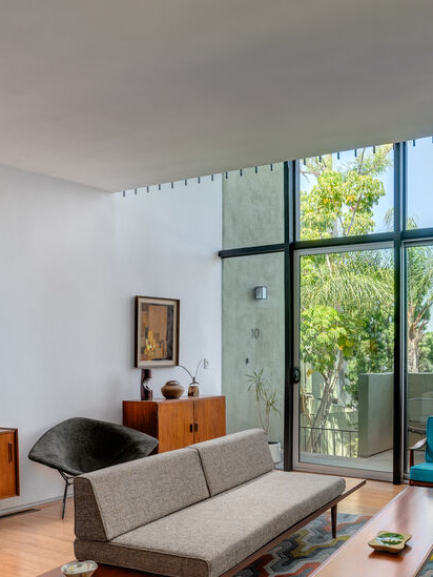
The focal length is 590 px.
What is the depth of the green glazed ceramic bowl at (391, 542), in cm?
285.4
